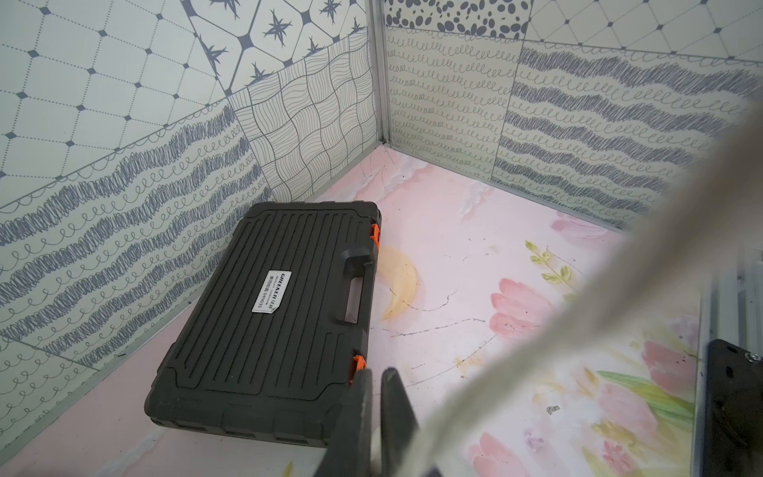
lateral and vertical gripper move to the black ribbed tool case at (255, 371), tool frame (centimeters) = 15.6 left, then 21.9 down
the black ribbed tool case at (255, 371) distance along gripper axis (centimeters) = 17.1
